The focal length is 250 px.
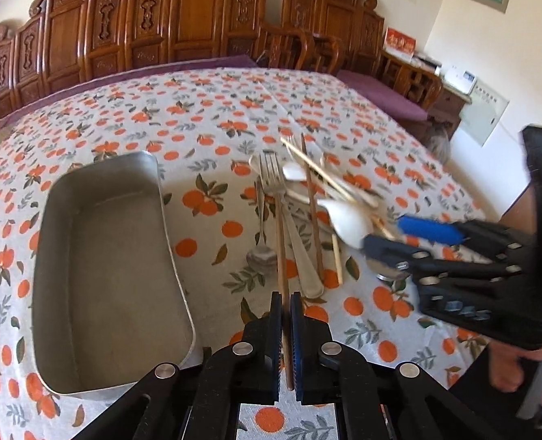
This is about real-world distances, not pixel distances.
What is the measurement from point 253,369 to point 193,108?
442mm

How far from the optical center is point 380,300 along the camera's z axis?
21.4 cm

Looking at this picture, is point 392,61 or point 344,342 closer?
point 344,342

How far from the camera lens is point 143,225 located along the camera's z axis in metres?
0.229

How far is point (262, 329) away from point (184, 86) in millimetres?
557

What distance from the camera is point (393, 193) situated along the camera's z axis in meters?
0.329

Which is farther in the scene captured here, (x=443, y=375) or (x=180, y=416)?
(x=443, y=375)

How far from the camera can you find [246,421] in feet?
0.437

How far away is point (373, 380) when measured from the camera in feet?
0.180

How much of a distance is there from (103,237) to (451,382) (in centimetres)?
37.8

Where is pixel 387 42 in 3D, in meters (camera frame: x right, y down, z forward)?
(0.758, -1.230, 1.240)

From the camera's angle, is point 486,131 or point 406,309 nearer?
point 406,309

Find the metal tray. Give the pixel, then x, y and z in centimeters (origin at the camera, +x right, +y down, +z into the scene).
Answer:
[104,270], at (-15.4, 4.3, 19.0)

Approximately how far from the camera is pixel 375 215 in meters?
0.286

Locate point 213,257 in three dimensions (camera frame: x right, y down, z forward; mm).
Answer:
(-52, 34, 220)

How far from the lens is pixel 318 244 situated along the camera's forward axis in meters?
0.245

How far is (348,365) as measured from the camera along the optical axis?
6.2 cm

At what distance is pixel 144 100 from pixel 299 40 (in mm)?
653
